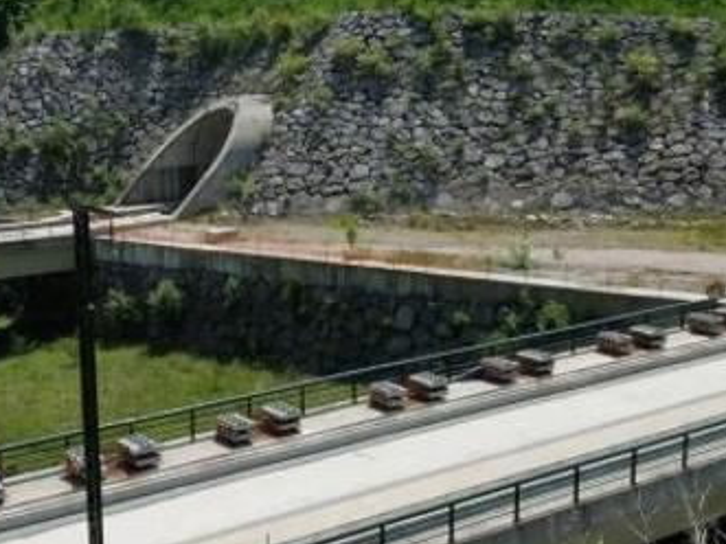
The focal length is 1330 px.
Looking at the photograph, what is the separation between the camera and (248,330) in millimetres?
35448

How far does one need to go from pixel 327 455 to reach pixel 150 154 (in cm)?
2637

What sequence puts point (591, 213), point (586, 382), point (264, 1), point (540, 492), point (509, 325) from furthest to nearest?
point (264, 1) → point (591, 213) → point (509, 325) → point (586, 382) → point (540, 492)

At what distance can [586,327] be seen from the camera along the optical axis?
27.4 m

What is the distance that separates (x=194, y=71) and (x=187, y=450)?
28.4 meters

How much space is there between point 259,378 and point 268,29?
682 inches

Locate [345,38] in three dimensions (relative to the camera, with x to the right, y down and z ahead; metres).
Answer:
(-0.60, -7.86, 44.86)

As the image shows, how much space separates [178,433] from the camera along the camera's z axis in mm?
28375

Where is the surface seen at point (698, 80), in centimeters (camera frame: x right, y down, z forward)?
(969, -565, 4056)

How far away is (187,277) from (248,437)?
1631cm

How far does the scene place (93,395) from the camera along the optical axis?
532 inches

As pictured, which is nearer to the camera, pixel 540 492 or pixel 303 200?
pixel 540 492

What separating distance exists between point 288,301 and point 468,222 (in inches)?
279

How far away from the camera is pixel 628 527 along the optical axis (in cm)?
1824

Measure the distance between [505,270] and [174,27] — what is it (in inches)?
852

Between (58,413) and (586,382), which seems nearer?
(586,382)

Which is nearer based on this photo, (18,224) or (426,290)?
(426,290)

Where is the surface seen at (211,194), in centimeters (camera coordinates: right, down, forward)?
(-484, -249, 4237)

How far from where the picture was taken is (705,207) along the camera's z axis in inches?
1500

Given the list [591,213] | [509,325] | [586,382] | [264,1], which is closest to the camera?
[586,382]

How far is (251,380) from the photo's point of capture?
110ft

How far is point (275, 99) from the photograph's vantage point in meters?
44.4

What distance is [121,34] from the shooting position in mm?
49476
